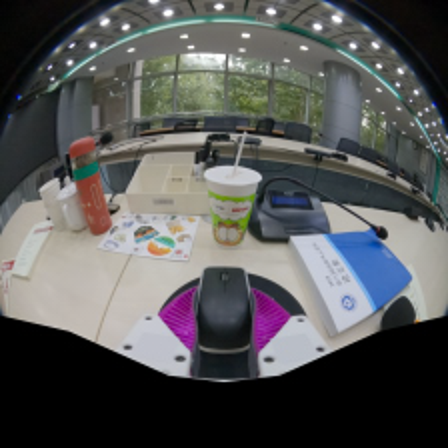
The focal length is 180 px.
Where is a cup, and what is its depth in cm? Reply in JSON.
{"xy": [231, 197], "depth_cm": 25.6}
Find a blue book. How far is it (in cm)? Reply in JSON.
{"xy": [353, 277], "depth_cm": 23.2}
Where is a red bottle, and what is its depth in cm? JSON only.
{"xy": [83, 153], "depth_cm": 23.5}
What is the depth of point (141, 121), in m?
4.157
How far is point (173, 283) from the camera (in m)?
0.258
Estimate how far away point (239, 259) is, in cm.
30.9
